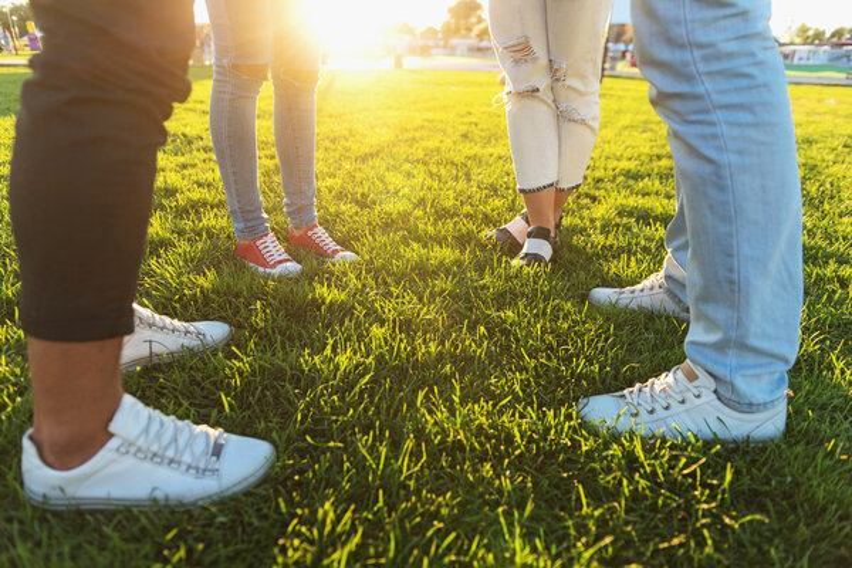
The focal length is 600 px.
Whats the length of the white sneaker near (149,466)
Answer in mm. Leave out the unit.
279
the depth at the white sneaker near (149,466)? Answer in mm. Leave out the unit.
666
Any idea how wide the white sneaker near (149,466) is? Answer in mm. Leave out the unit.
118
